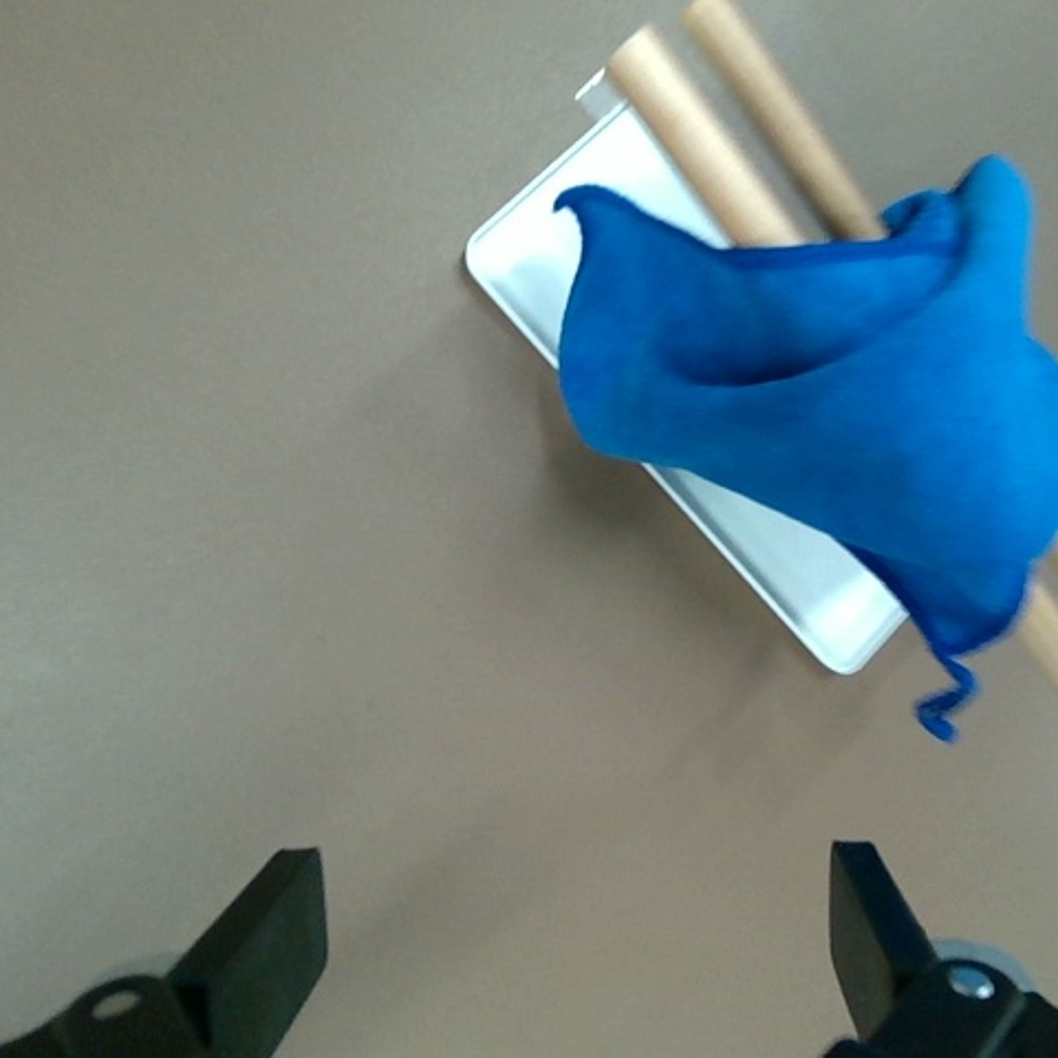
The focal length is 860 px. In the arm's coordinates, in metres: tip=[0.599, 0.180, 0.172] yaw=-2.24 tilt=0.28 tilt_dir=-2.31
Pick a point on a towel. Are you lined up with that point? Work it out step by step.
Towel: at (865, 386)
Going straight down, the gripper lands at: (482, 653)
Error right in the image ≈ 0.086 m
Error up in the image ≈ 0.092 m
Image right, in the arm's axes = (cos(yaw), sin(yaw)) = (cos(-2.24), sin(-2.24)) = (-0.620, -0.784)
Image up, in the arm's axes = (-sin(yaw), cos(yaw)) = (0.784, -0.620)
Move = error right × image right + error up × image up = 0.086 × (-0.620, -0.784) + 0.092 × (0.784, -0.620) = (0.019, -0.124) m
Goal = tip + move = (0.599, 0.180) + (0.019, -0.124) = (0.618, 0.056) m
Length of the move = √(0.019² + (-0.124)²) = 0.125 m
Lined up (within 0.02 m)? 0.125 ≥ 0.02, so no
